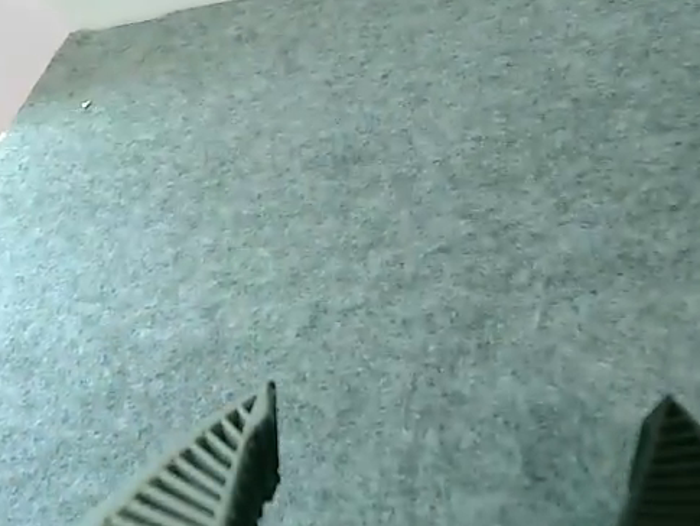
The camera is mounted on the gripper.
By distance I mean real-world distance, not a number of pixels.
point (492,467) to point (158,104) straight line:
12.7 inches
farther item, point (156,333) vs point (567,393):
point (156,333)
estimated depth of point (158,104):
16.9 inches
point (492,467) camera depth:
8.6 inches
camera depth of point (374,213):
12.1 inches
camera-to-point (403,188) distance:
12.2 inches
